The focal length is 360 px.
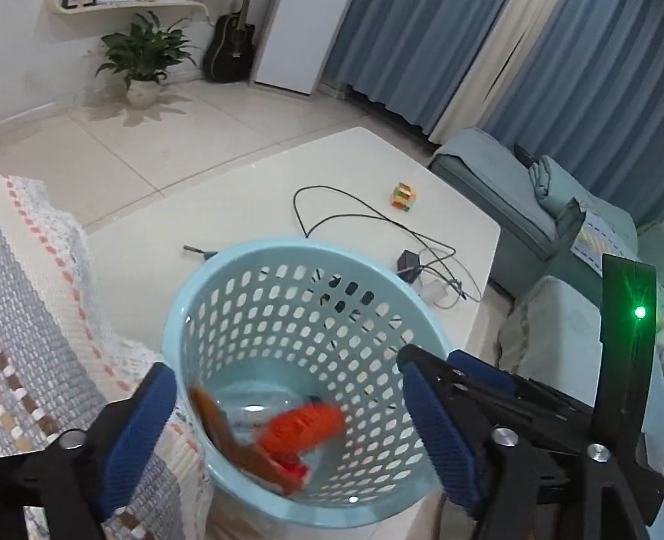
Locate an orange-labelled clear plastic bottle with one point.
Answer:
[302, 423]

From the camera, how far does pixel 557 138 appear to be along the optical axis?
191.1 centimetres

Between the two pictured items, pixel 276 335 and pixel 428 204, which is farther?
pixel 428 204

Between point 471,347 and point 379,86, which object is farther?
point 379,86

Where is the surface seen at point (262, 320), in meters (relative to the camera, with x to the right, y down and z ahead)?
(-0.079, 0.058, 0.400)

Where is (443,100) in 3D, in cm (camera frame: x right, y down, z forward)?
(80.4, -117.3, 222.1)

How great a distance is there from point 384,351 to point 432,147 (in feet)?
8.039

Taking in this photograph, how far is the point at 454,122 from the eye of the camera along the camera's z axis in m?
2.248

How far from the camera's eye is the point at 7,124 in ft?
3.427

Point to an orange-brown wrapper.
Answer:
[233, 440]

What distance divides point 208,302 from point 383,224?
26.49 inches

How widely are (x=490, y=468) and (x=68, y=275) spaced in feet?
0.712

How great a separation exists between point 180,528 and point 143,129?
1.752 metres

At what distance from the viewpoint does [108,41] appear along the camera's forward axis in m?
1.198

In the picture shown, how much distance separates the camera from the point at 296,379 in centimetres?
47.4

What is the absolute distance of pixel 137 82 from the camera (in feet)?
4.668

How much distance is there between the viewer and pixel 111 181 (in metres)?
1.151

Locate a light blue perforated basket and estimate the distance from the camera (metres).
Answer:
(233, 261), 0.301 metres

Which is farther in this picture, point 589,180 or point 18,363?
point 589,180

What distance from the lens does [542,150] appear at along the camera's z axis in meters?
2.013
